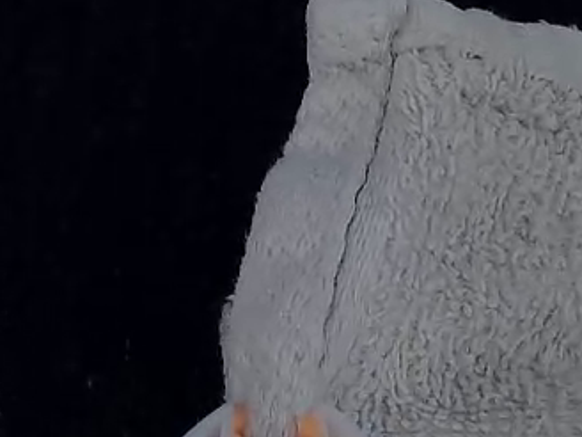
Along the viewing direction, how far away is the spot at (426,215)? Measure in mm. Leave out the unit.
149
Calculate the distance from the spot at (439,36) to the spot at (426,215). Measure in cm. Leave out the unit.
3
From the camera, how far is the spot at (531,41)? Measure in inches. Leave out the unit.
6
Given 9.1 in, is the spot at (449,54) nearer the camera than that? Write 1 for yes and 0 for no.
1
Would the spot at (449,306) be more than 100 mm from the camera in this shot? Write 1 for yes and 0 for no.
1
